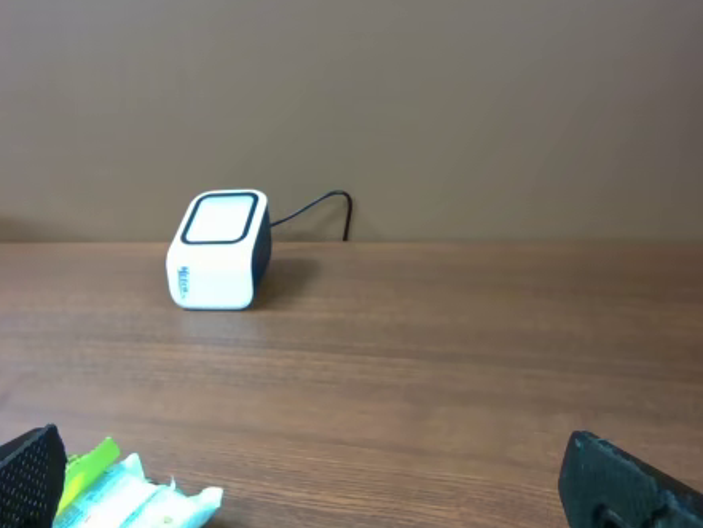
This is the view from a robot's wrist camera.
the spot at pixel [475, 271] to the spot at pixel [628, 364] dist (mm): 180
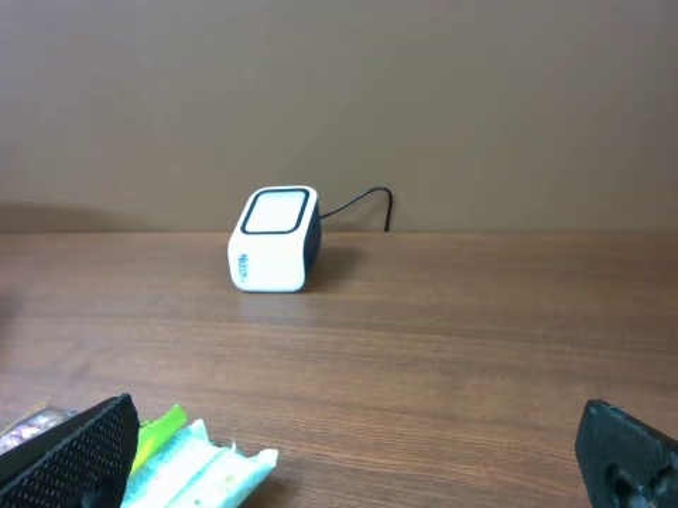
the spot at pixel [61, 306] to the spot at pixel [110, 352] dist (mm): 148
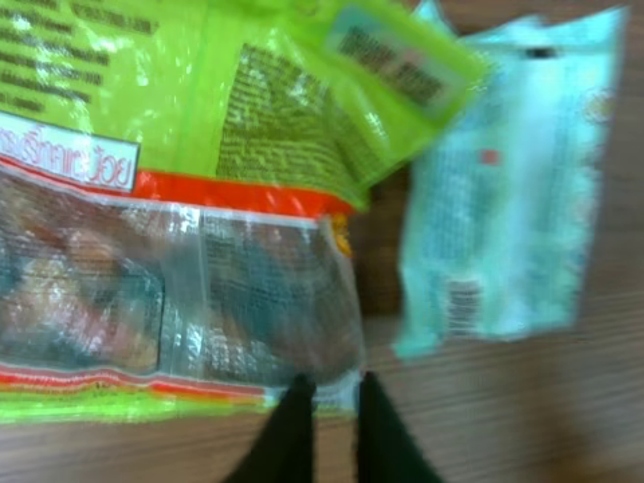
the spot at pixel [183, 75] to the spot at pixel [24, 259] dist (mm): 74
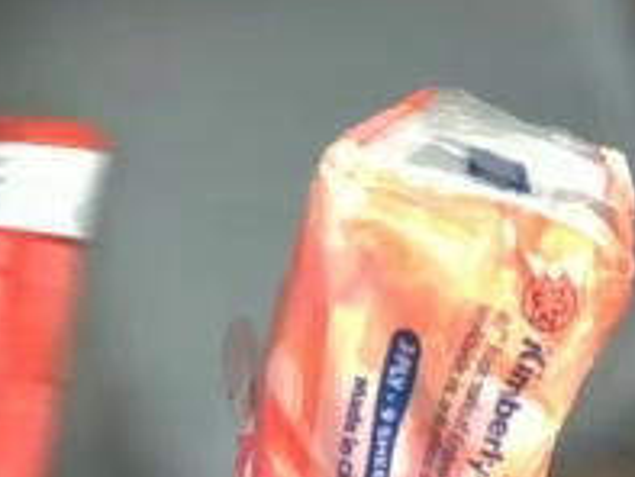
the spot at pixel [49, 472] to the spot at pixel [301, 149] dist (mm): 120
